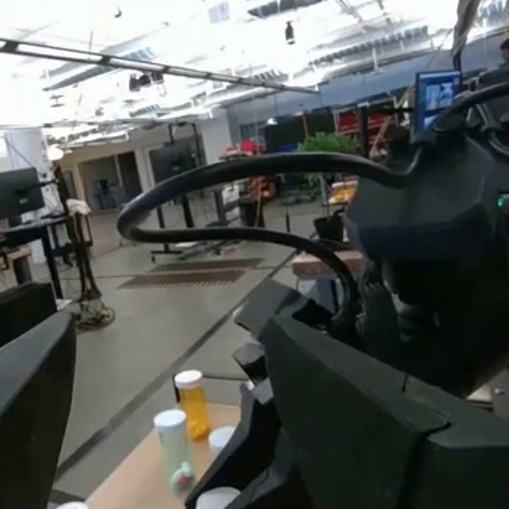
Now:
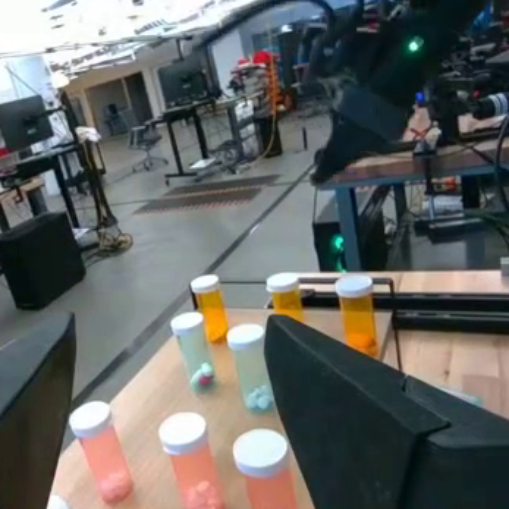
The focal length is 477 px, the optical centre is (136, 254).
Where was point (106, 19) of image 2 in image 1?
[103, 101]
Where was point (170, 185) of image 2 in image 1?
[156, 262]
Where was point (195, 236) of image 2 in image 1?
[178, 315]
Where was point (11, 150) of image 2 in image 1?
[1, 217]
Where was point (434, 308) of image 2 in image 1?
hidden
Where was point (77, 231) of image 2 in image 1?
[59, 301]
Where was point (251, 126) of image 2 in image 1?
[237, 210]
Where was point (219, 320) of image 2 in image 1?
[201, 415]
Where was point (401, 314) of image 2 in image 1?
hidden
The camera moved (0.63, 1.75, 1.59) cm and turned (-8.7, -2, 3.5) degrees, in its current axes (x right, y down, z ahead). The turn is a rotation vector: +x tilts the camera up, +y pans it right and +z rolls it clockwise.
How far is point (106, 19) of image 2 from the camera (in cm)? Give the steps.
In image 1: (103, 101)
Lens distortion: small
With the camera's turn undone = (103, 101) rotated by (8.7, 2, -3.5) degrees = (106, 19)
Disparity in x = 106 - 106 = 0 px, too small to triangulate
Estimated depth ~ 521.8 cm
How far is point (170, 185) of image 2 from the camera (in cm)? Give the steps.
In image 1: (156, 262)
Lens distortion: small
With the camera's turn undone = (156, 262) rotated by (8.7, 2, -3.5) degrees = (171, 187)
Disparity in y = 187 - 185 = 2 px, too small to triangulate
Estimated depth ~ 603.7 cm
